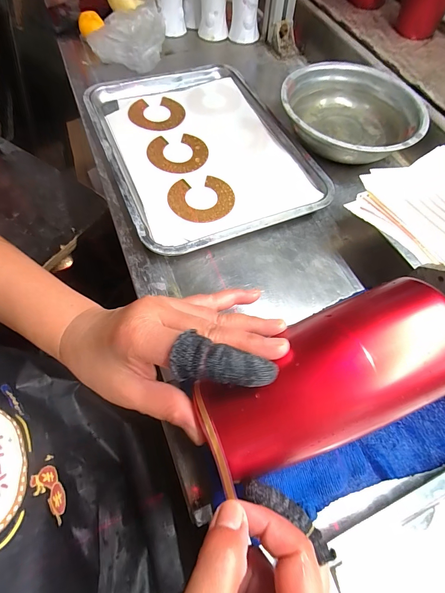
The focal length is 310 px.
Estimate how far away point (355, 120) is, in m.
0.423
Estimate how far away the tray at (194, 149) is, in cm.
42.8
